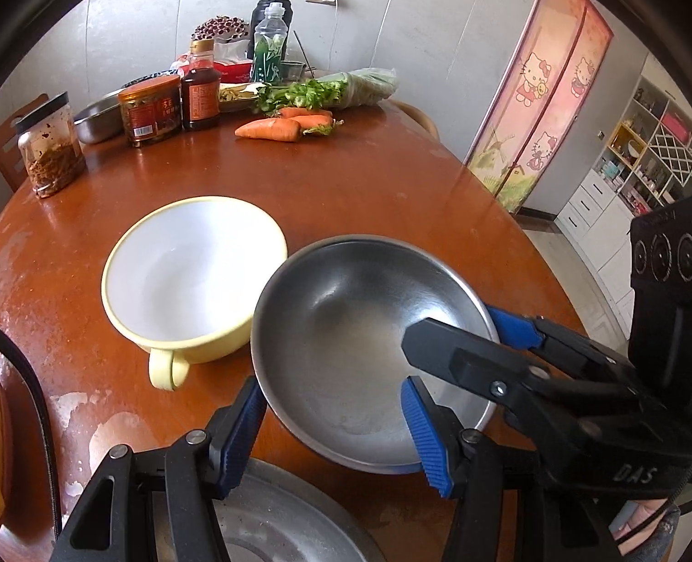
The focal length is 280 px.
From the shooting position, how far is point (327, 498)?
0.084 meters

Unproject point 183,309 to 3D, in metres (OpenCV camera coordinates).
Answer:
(-0.105, 0.016, 0.159)

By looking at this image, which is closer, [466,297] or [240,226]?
[466,297]

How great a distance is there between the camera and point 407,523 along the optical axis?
111 mm

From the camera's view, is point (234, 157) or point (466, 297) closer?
point (466, 297)

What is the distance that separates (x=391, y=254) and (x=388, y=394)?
7.5 centimetres

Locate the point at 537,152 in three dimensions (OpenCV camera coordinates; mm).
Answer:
(1400, -980, 1553)

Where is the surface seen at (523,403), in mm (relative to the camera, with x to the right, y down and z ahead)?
(52, 34, 64)

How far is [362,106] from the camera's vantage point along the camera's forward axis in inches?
21.50

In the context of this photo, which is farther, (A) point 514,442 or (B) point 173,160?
(B) point 173,160

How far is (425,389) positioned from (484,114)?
1.739 m

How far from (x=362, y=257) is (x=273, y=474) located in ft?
0.374

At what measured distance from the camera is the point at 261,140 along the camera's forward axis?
0.340 meters

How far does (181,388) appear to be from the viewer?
0.135 metres

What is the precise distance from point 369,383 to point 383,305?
0.044 metres

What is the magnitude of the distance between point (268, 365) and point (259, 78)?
622 mm

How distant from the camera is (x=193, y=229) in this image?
0.566ft

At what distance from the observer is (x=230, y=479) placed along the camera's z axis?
5.8 cm

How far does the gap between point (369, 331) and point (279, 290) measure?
0.055 meters

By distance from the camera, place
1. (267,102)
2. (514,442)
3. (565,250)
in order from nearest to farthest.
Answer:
(514,442) → (267,102) → (565,250)

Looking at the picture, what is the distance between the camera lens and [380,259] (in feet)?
0.504

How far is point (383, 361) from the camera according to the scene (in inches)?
5.73

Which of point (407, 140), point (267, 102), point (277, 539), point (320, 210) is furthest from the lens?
point (407, 140)
